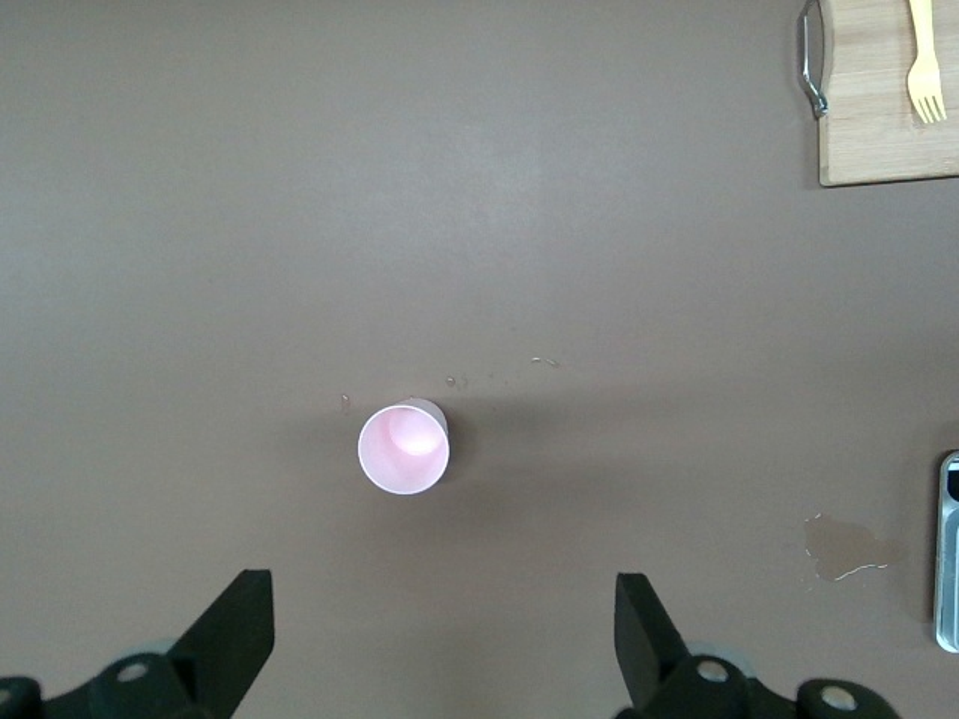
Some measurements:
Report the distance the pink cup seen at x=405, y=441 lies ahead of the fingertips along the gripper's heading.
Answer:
Around 38.0 centimeters to go.
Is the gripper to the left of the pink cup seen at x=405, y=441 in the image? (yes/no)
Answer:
No
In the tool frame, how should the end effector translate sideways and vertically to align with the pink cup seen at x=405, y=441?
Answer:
Shift 6.4 centimeters to the left and 4.2 centimeters down.
